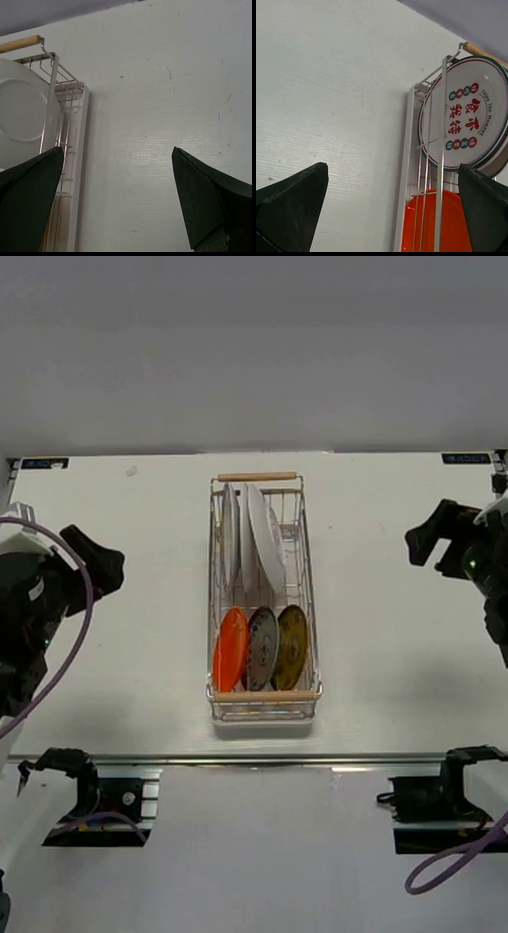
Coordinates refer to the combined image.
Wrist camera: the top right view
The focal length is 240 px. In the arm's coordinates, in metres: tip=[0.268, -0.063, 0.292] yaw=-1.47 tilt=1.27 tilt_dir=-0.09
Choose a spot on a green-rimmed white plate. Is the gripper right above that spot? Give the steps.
Green-rimmed white plate: pixel (471, 119)
Going straight down, the gripper lands at: (307, 200)
Offset right in the image ≈ 0.215 m
Offset up in the image ≈ 0.130 m
Image right, in the arm's axes = (cos(yaw), sin(yaw)) = (cos(-1.47), sin(-1.47)) = (0.101, -0.995)
Image up, in the arm's axes = (-sin(yaw), cos(yaw)) = (0.995, 0.101)
Move = offset right * image right + offset up * image up = 0.215 * (0.101, -0.995) + 0.130 * (0.995, 0.101) = (0.151, -0.201) m
Goal = tip + move = (0.268, -0.063) + (0.151, -0.201) = (0.419, -0.264) m
Length of the move = sqrt(0.151^2 + (-0.201)^2) = 0.251 m
Lined up (within 0.02 m)? 0.251 >= 0.02, so no
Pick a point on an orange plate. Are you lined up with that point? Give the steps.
Orange plate: pixel (454, 240)
Going straight down, the gripper lands at: (307, 200)
Offset right in the image ≈ 0.191 m
Offset up in the image ≈ -0.059 m
Image right, in the arm's axes = (cos(yaw), sin(yaw)) = (cos(-1.47), sin(-1.47)) = (0.101, -0.995)
Image up, in the arm's axes = (-sin(yaw), cos(yaw)) = (0.995, 0.101)
Move = offset right * image right + offset up * image up = 0.191 * (0.101, -0.995) + (-0.059) * (0.995, 0.101) = (-0.039, -0.196) m
Goal = tip + move = (0.268, -0.063) + (-0.039, -0.196) = (0.229, -0.259) m
Length of the move = sqrt((-0.039)^2 + (-0.196)^2) = 0.200 m
Lined up (within 0.02 m)? 0.200 >= 0.02, so no
